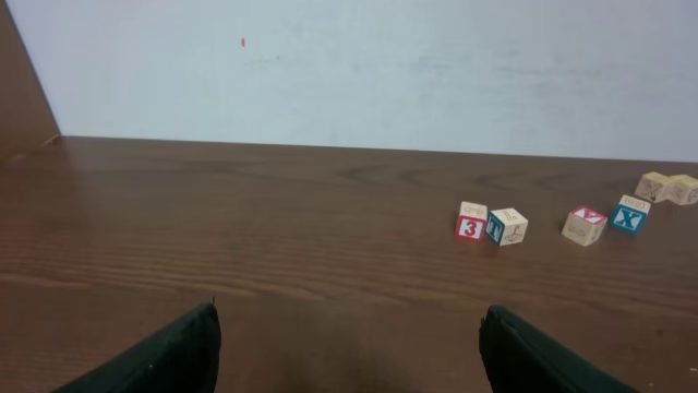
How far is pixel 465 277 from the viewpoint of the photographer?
0.351m

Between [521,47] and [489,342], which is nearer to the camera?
[489,342]

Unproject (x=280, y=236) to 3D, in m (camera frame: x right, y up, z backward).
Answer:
(-0.081, -0.044, -0.403)

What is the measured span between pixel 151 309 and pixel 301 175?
277 millimetres

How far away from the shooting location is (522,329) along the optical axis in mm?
77

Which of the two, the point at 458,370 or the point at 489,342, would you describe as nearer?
the point at 489,342

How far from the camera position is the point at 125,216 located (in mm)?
429

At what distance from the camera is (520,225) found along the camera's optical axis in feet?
1.271

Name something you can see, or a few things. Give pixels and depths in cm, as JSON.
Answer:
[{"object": "wall", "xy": [349, 75], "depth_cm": 55.6}]

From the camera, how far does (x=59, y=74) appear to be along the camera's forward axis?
0.581m

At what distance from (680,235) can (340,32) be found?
511mm

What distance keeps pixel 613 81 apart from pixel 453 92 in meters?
0.242

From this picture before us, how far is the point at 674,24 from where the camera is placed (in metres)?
0.497

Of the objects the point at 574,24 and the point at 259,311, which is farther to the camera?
the point at 574,24

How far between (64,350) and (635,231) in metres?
0.585

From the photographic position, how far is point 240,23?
1.727ft

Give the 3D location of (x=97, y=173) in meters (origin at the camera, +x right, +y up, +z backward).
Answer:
(-0.380, 0.037, -0.524)

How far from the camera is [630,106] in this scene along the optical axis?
556 mm
